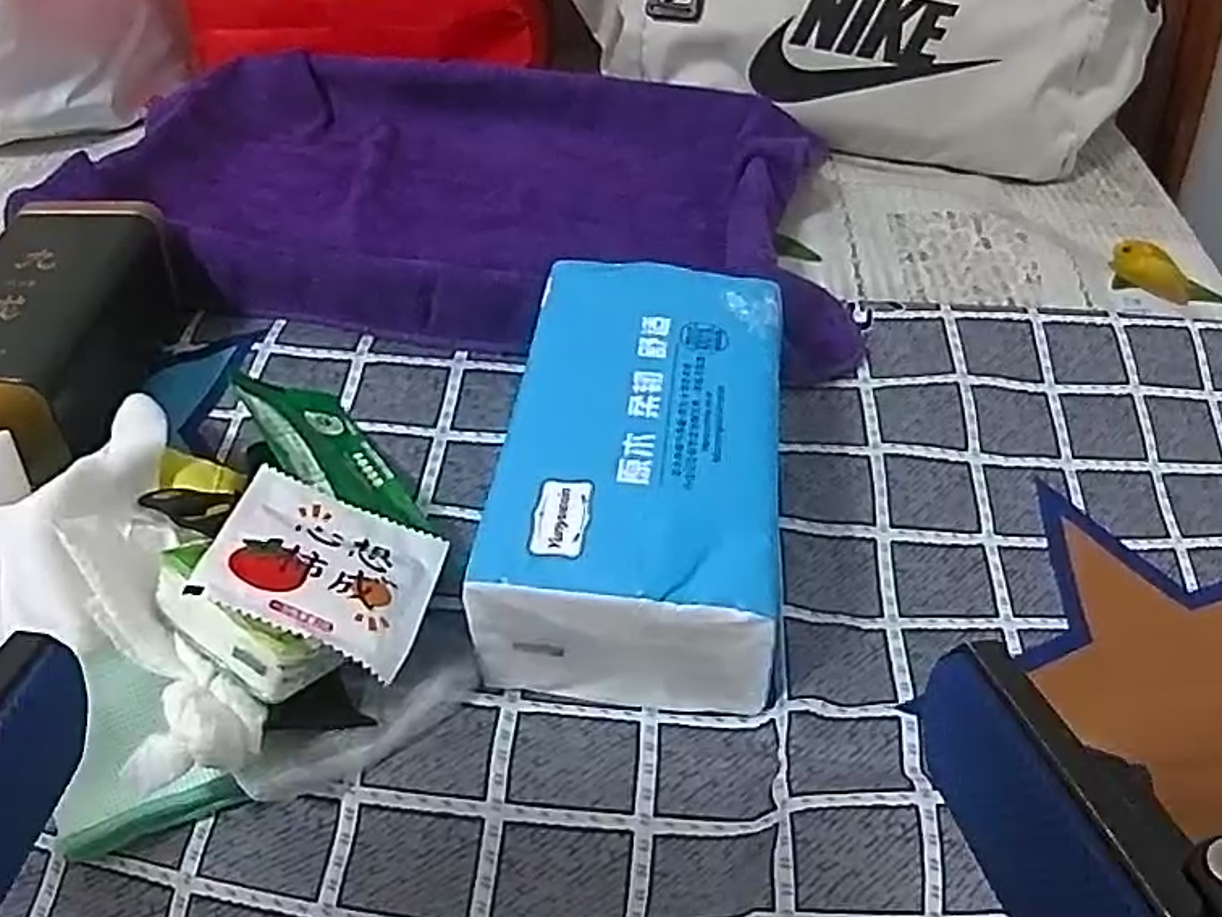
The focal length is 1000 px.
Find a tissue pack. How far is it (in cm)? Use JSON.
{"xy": [624, 568], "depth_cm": 26.7}
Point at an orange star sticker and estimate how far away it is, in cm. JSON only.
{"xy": [1208, 691], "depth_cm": 26.9}
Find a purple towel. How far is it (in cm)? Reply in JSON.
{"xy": [364, 196], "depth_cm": 51.8}
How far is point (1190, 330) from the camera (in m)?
0.389
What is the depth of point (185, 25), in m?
0.643
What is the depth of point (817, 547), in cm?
33.7
